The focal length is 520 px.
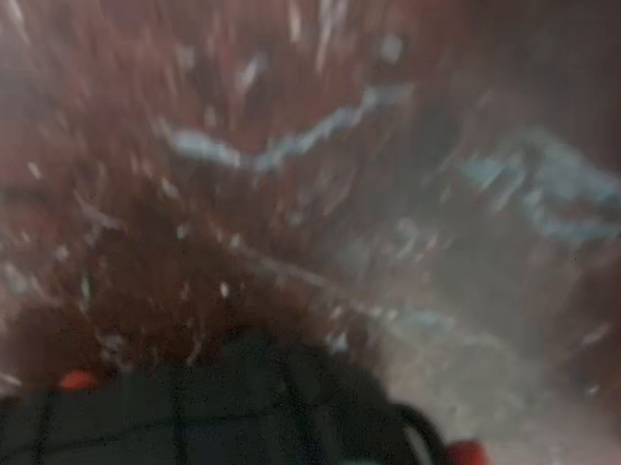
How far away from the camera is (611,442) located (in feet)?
0.43

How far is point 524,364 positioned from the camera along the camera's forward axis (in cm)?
11.5

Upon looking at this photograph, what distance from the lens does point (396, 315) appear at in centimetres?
10.2

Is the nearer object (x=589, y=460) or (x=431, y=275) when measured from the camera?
(x=431, y=275)

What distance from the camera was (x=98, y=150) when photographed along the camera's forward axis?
0.08 m

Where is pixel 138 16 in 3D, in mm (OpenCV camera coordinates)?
(-24, -28, 73)

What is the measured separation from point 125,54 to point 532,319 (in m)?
0.09

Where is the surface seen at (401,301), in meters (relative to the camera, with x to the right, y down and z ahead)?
(0.015, 0.012, 0.102)

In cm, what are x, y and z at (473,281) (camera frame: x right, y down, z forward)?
(2.8, 0.9, 10.5)

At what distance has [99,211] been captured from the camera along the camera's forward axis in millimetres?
79

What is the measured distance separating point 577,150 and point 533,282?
2.2 cm

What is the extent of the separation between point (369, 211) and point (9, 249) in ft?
0.20

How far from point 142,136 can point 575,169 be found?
0.07 m

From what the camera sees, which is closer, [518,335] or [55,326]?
[55,326]

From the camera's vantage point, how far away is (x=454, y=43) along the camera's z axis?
8.9 centimetres

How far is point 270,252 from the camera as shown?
0.297 ft

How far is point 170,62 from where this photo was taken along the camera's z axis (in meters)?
0.08

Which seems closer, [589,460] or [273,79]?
[273,79]

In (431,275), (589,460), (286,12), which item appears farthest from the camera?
(589,460)

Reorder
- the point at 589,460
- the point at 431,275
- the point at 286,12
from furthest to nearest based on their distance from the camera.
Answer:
the point at 589,460
the point at 431,275
the point at 286,12

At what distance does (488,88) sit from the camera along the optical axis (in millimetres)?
93

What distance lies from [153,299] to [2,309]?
1.02 inches

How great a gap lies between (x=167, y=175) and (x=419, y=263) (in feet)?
0.15
